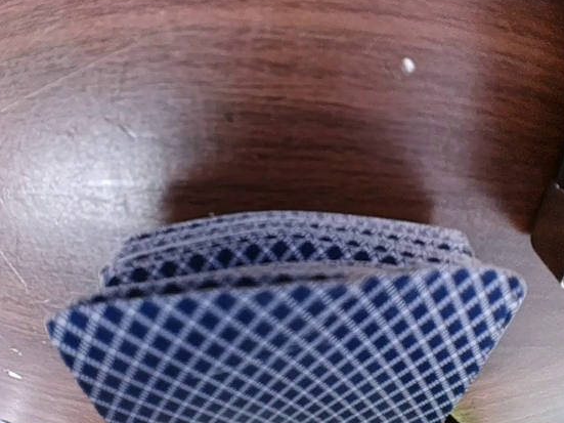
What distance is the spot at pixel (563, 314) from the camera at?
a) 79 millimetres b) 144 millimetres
a
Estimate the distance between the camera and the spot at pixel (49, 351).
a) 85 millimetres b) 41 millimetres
a
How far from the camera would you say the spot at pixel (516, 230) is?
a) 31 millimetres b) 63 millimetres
b
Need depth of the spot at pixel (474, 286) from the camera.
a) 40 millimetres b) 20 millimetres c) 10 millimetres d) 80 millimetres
a
